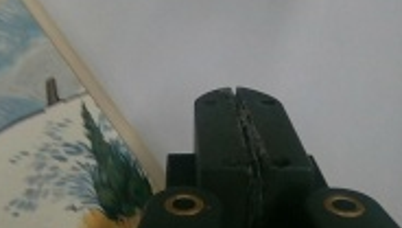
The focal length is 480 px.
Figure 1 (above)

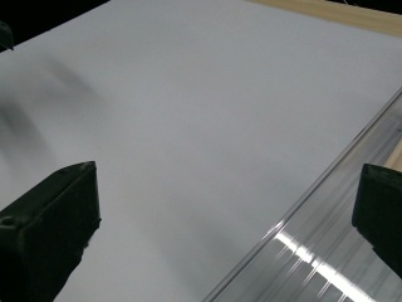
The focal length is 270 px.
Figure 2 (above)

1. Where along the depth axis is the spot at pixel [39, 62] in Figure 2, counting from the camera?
~43.3 cm
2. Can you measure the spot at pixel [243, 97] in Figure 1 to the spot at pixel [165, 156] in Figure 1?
~4.2 cm
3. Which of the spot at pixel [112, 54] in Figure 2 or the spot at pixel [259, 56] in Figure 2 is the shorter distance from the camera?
The spot at pixel [259, 56] in Figure 2
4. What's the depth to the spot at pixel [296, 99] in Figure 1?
~14.8 cm
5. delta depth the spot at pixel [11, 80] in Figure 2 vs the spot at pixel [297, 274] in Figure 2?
~23.6 cm
